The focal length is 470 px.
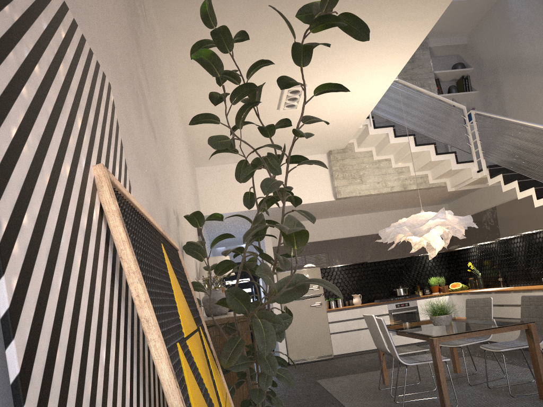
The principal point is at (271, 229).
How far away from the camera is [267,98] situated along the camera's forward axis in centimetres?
546

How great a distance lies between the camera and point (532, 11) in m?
6.81

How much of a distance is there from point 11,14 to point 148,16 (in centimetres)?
269

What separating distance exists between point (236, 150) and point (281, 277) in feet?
19.6

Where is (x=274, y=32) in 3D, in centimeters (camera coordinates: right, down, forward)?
(3, -173, 413)

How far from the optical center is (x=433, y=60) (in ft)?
29.3

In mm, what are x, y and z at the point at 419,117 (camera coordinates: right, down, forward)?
(2236, -1682, 7084)

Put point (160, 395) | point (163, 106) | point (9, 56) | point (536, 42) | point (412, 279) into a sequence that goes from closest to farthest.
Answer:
point (9, 56)
point (160, 395)
point (163, 106)
point (536, 42)
point (412, 279)

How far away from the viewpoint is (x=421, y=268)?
9.76m

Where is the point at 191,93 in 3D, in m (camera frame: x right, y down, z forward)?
(-0.87, -1.47, 5.06)

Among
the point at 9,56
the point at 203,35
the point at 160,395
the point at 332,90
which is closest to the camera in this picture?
the point at 9,56

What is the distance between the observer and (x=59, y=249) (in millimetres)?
687

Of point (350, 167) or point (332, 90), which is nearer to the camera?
point (332, 90)

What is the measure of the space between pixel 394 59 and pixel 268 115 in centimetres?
172

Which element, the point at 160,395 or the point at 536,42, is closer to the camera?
the point at 160,395

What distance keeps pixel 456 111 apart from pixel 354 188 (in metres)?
1.93

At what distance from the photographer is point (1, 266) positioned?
1.64ft

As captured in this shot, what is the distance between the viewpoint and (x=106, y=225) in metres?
1.02

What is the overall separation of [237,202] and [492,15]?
5.21 m

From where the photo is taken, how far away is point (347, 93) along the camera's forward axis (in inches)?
222

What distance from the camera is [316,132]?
686cm

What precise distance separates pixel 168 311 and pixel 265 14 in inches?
127

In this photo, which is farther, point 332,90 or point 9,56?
point 332,90
